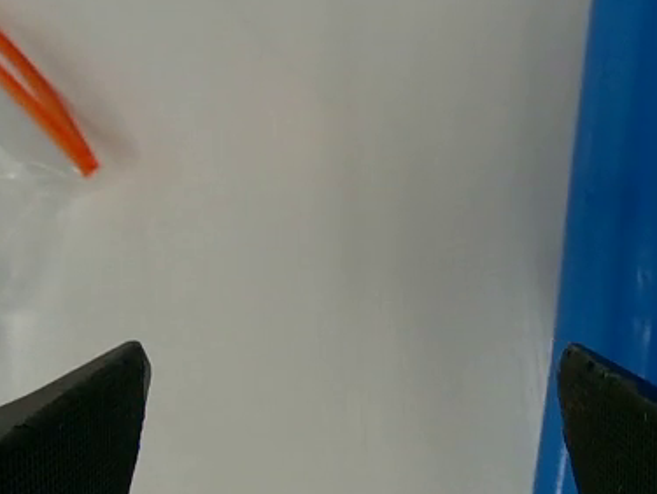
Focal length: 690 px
Q: Find the real distance, not the image one, between the spot at (563,63) and the spot at (361,381). I need it in centimetres. A rough figure will do. Digits only.
A: 19
Q: Find the real distance, not the image one, between the spot at (240,60) and the spot at (167,284). I need it in centimetres. A rough figure will do. Digits only.
A: 15
Q: Find the real distance, not the image one, between the spot at (288,34) and the spot at (246,321). I need it in centimetres. A rough figure will do. Digits only.
A: 17
Q: How far back from the lens is the spot at (288,34), in centimetres? A rough figure will do. Digits only.
A: 40
Q: How much distance separates the camera from the spot at (361,381), in centimetres? A rough figure will do. Digits only.
A: 38
Q: The spot at (335,84) vs the spot at (167,284): is the first one nearer the camera?
A: Yes.
Q: From where the camera sits, does the spot at (563,63) lie nearer than the spot at (246,321)?
A: Yes.
